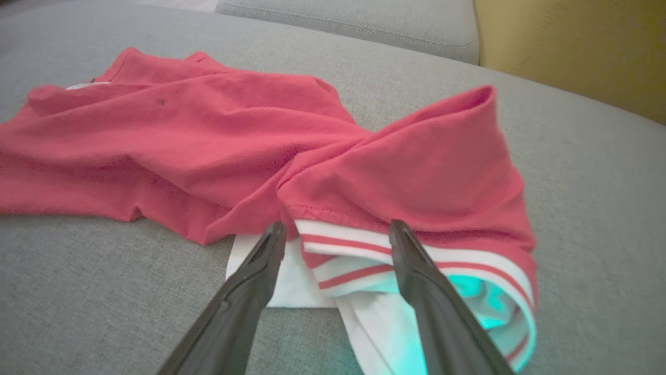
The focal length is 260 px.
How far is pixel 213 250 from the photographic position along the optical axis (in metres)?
0.147

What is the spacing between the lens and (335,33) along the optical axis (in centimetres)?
47.6

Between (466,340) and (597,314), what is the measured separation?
150mm

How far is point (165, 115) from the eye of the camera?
0.533 ft

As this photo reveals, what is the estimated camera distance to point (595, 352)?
13.2cm

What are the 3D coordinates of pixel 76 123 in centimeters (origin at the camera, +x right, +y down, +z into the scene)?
(-16.6, -5.5, 15.8)

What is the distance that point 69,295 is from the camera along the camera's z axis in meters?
0.135

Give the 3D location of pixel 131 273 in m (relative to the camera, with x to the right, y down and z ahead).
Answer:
(-0.113, 0.037, 0.140)

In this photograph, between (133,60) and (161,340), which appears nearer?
(161,340)

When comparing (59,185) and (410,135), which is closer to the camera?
(410,135)

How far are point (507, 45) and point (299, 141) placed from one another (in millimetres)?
512

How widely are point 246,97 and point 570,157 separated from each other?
0.877ft

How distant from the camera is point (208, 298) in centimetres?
13.6

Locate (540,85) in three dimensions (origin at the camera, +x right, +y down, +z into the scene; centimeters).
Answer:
(25.5, -15.2, 30.6)

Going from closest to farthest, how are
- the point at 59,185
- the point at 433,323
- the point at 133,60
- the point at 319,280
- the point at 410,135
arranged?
the point at 433,323 → the point at 410,135 → the point at 319,280 → the point at 59,185 → the point at 133,60

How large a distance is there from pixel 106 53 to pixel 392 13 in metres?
0.454

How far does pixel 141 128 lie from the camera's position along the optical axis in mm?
160

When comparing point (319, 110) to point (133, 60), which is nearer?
point (319, 110)

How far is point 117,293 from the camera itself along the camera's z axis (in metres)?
0.136

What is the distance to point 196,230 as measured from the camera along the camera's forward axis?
0.147m

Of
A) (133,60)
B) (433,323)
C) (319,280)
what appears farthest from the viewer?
(133,60)

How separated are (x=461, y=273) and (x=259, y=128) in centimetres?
12.8

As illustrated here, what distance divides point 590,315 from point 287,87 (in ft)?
0.741
